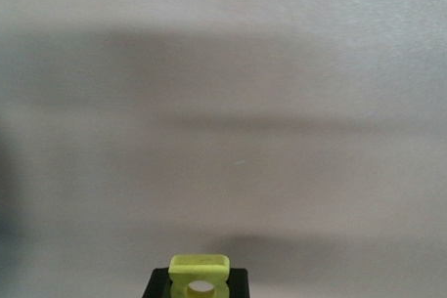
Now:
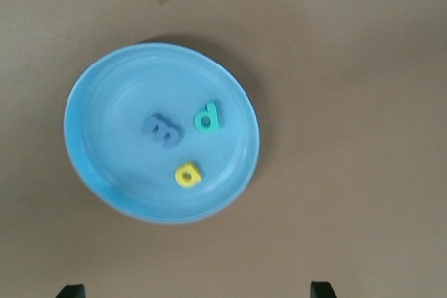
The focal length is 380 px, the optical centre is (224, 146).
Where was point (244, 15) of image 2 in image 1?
[2, 20]
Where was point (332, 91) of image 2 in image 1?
[141, 241]
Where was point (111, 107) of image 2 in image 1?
out of view
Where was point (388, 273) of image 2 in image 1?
out of view
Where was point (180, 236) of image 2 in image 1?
out of view
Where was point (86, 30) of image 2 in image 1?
out of view
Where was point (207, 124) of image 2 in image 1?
out of view
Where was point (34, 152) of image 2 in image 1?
out of view
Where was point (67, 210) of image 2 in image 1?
out of view
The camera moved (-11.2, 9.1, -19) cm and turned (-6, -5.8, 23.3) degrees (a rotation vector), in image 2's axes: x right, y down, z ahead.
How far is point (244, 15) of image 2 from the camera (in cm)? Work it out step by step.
Same point in image 1: (2, 20)
Lens distortion: small
With the camera's turn undone = (2, 20) rotated by (6, 5.8, -23.3) degrees = (7, 73)
Parallax in x = 7 − 244 = -237 px
Pixels from centre = 7 − 224 = -217 px
Depth = (focal length × move right − pixels from centre × move ahead) ÷ parallax = (380 × (-11.2) − (-217) × (-19)) ÷ (-237) = (-4256 − 4123) ÷ (-237) = -8379 ÷ (-237) = 35.4 cm
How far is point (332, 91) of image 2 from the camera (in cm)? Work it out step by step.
Same point in image 1: (141, 241)
Lens distortion: small
With the camera's turn undone = (141, 241) rotated by (6, 5.8, -23.3) degrees = (216, 216)
Parallax in y = 216 − 91 = 125 px
Pixels from centre = 216 − 146 = 70 px
Depth = (focal length × move down − pixels from centre × move ahead) ÷ parallax = (380 × 9.1 − 70 × (-19)) ÷ 125 = (3458 − (-1330)) ÷ 125 = 4788 ÷ 125 = 38.3 cm
